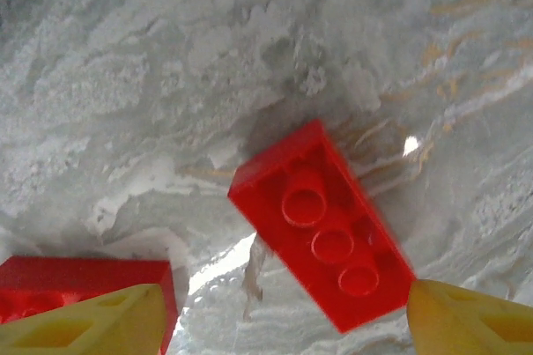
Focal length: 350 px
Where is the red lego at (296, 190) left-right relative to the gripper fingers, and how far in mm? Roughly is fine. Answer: 3 millimetres right to line up with the red lego at (296, 190).
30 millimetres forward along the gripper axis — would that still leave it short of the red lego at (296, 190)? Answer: no
